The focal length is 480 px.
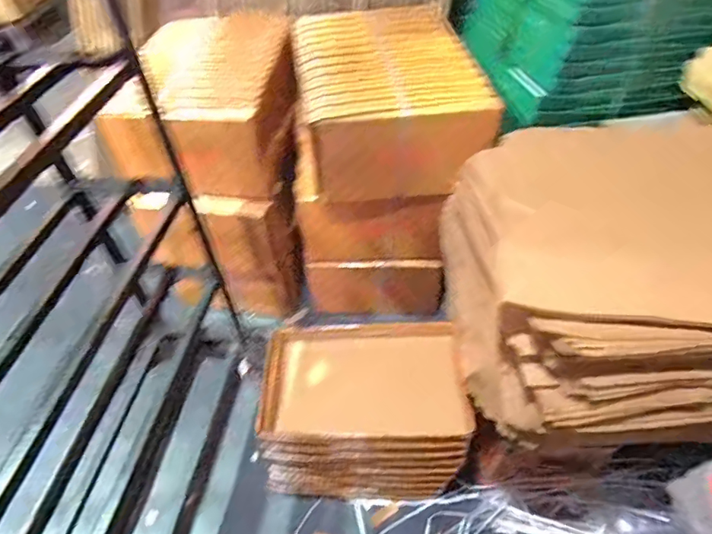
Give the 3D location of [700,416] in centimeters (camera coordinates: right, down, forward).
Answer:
(41.1, 17.9, 60.5)

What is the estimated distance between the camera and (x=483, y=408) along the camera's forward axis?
0.715 meters

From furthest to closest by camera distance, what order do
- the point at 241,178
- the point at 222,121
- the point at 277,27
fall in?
the point at 277,27
the point at 241,178
the point at 222,121

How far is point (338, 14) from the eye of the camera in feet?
3.875

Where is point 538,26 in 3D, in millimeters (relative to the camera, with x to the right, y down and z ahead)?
(391, -522, 1049)

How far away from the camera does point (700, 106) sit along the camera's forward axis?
974 millimetres

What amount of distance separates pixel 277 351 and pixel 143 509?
520 mm

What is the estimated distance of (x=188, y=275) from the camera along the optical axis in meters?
1.101

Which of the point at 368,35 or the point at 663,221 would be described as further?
the point at 368,35

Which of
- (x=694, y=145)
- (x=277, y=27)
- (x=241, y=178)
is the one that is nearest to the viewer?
(x=694, y=145)

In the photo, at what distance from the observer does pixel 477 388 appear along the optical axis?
2.405 feet

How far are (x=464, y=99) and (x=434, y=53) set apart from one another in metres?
0.197

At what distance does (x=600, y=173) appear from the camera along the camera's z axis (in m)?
0.877

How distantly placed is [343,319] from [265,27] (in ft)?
2.688

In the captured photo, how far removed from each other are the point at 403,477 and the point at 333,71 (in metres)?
0.821

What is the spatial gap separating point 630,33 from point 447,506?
1001 millimetres

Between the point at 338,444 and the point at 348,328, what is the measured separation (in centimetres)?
21.6

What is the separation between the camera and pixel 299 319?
132.6 cm

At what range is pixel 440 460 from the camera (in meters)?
0.863

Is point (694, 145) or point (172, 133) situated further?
point (172, 133)

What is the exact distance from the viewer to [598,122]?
1.065 m

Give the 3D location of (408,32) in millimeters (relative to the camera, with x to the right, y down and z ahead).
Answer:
(117, -540, 1097)
